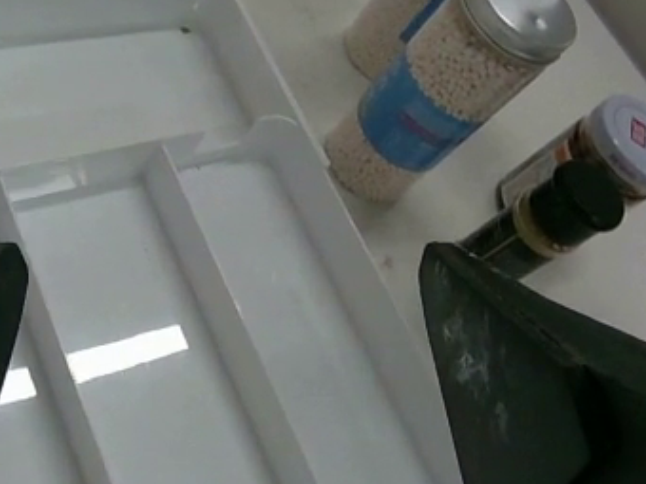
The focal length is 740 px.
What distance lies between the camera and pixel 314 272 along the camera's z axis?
0.404 m

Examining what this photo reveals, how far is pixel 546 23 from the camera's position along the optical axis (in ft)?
1.139

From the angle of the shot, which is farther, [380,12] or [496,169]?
[496,169]

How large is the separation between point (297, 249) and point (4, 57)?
0.186 meters

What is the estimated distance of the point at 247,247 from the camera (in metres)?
0.390

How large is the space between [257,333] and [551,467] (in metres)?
0.283

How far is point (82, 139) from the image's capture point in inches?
14.61

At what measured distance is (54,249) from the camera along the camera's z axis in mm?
335

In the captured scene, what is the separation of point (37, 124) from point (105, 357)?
0.414ft

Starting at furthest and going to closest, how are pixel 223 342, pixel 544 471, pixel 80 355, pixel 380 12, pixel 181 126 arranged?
pixel 380 12 > pixel 181 126 > pixel 223 342 > pixel 80 355 > pixel 544 471

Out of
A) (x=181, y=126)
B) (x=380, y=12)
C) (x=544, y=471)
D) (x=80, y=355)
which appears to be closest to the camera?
(x=544, y=471)

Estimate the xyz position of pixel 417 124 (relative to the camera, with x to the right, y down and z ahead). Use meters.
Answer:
(0.049, -0.062, 0.393)

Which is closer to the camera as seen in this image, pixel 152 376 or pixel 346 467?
pixel 152 376

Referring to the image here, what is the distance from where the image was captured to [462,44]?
350 mm

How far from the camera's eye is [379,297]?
1.259 ft

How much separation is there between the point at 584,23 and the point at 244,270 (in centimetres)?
46.4

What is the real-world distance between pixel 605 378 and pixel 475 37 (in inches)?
11.23

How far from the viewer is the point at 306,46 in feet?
1.603

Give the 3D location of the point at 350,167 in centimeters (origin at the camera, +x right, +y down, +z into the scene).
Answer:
(1.5, -4.4, 43.6)

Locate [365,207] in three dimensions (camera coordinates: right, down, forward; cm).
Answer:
(2.5, -2.1, 44.8)

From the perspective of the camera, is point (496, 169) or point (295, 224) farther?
point (496, 169)

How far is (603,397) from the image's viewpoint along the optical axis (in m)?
0.081

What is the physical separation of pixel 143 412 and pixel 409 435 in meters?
0.138
